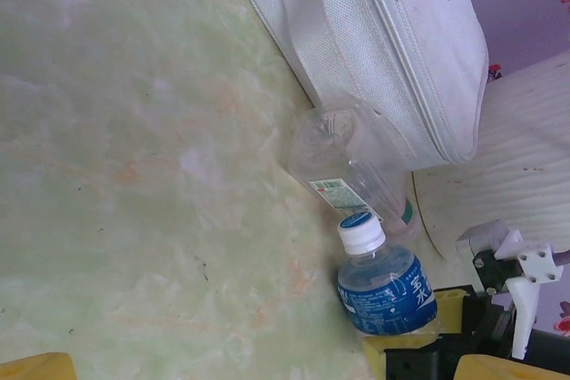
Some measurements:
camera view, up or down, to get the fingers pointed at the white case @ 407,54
Up.
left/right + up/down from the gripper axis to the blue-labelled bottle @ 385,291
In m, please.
Right by 0.087 m, down by 0.100 m.
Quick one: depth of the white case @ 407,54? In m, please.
0.258 m.
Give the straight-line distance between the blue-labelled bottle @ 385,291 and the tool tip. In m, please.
0.202 m.
